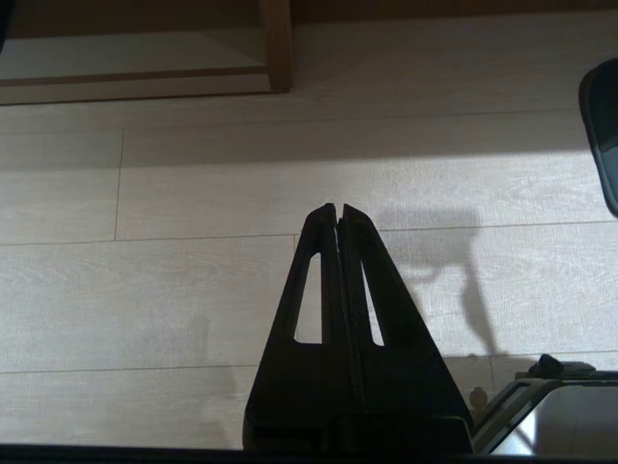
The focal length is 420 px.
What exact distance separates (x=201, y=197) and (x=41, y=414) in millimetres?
400

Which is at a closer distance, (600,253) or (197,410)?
(197,410)

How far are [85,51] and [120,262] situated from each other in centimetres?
33.9

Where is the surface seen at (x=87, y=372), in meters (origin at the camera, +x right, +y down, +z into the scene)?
(-0.331, 0.210, 0.614)

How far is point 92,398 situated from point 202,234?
0.29 metres

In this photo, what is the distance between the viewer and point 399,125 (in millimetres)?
704

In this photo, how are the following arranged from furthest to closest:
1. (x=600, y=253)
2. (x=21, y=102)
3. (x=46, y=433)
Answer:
(x=21, y=102) → (x=600, y=253) → (x=46, y=433)

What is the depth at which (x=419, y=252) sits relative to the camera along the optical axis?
2.146 ft

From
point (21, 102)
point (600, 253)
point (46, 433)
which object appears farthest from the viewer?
point (21, 102)

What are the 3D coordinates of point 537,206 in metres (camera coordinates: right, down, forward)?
(0.363, -0.041, 0.669)

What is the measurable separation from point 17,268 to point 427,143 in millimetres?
692

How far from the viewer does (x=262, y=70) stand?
657 millimetres

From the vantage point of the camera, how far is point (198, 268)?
650 millimetres

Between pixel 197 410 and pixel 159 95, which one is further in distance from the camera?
pixel 159 95

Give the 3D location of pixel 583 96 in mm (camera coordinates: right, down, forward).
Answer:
(461, -227, 708)

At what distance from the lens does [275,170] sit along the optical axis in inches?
27.07

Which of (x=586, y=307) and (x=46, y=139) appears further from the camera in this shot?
(x=46, y=139)

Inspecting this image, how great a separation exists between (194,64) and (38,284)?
423 mm

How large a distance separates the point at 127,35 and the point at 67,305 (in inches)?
17.22

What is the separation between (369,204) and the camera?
0.67 m

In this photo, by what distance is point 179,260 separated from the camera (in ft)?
2.14

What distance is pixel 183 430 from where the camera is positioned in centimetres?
59.4

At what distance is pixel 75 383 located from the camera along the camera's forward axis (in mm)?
610
